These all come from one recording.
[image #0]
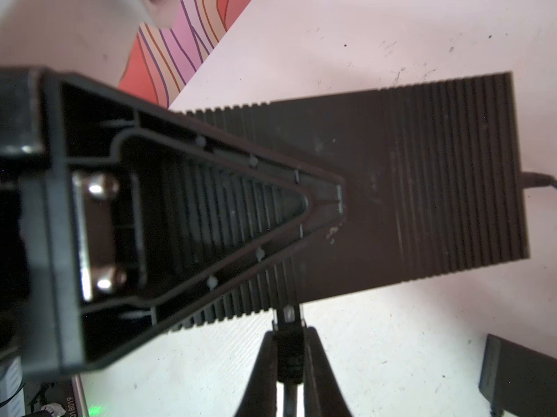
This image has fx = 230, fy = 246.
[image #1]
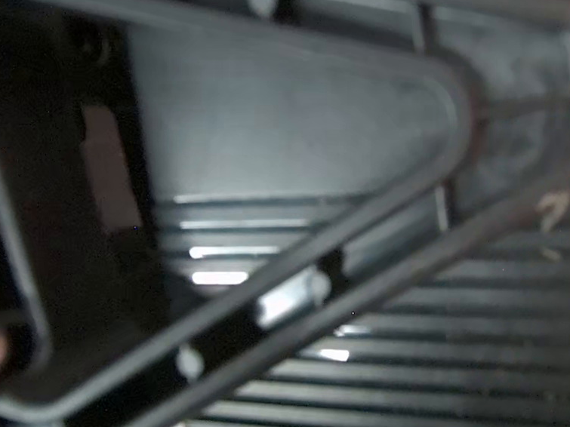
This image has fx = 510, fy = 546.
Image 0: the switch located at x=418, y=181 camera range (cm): 8.0
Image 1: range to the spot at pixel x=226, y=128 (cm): 6.0
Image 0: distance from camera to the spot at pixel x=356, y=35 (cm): 27.9
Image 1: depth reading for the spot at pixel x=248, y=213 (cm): 6.0
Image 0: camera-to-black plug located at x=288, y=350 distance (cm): 8.8
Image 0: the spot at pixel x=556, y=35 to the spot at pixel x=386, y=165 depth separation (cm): 10.6
